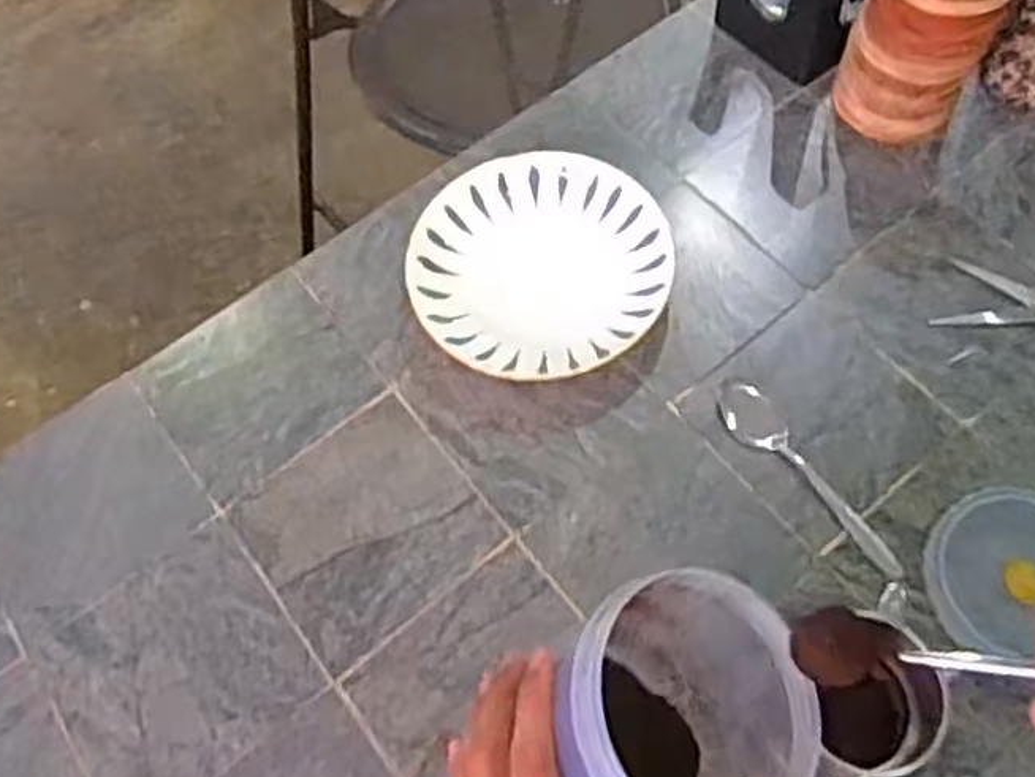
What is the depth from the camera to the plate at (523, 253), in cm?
79.4
